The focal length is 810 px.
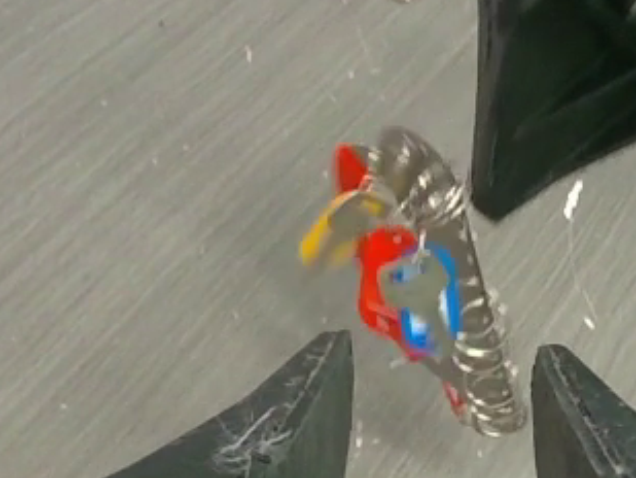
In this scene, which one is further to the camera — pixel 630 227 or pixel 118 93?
pixel 118 93

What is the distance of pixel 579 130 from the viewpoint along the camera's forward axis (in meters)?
0.249

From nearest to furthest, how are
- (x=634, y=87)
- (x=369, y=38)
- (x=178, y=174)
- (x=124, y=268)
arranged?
(x=634, y=87) < (x=124, y=268) < (x=178, y=174) < (x=369, y=38)

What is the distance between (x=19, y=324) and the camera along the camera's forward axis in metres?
0.478

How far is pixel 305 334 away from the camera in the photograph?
47.7 cm

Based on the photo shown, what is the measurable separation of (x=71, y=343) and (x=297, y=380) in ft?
1.241

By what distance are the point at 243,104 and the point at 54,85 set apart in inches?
4.77

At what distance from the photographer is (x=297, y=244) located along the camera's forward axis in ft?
1.665

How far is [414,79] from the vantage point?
0.575 metres

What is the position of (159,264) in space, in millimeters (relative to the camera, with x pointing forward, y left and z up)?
(498, 92, -15)

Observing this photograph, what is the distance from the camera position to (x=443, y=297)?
299 mm

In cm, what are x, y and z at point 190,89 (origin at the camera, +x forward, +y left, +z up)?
(56.3, 8.3, 10.0)

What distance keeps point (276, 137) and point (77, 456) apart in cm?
23.1

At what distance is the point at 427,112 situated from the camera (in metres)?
0.561

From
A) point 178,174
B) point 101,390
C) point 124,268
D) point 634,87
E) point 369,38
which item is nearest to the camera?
point 634,87

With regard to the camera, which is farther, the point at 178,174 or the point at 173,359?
the point at 178,174

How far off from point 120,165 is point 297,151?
0.110 m

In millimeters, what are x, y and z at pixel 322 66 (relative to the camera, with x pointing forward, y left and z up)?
(576, -4, 120)

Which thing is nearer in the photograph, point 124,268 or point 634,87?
point 634,87

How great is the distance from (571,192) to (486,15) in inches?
12.60

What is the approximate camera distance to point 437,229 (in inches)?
11.34

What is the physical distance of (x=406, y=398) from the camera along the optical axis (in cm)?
45.8
